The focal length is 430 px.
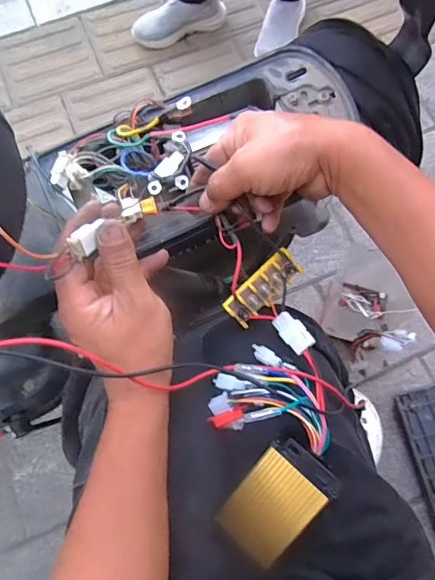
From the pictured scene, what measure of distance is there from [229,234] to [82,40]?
1106 mm

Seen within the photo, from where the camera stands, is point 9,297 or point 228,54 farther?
point 228,54

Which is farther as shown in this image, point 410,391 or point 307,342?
point 410,391

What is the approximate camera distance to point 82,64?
118.2 cm

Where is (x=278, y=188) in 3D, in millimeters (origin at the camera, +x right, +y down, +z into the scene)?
(48, -79, 335)

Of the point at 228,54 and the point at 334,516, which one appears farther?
the point at 228,54

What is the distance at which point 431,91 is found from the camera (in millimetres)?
1067

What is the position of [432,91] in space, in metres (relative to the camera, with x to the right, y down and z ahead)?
(0.546, -0.503, 1.066)

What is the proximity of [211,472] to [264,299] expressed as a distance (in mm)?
167

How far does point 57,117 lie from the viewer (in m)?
1.113

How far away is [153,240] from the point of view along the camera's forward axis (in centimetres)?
40.9

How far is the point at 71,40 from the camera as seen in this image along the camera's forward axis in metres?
1.218

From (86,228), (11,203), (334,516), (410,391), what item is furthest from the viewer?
(410,391)

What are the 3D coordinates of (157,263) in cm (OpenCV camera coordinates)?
(-5.3, -2.3, 39.4)

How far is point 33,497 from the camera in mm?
795

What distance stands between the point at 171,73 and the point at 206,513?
1.104 m

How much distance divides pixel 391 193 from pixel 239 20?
45.41 inches

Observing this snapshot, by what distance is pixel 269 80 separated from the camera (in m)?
0.445

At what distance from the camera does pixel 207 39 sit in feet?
4.000

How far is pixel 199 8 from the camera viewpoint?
3.757ft

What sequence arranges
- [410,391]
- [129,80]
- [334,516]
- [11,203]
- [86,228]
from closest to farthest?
[11,203], [86,228], [334,516], [410,391], [129,80]

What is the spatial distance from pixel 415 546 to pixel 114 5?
144.9 centimetres

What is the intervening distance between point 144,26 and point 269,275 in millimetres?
1045
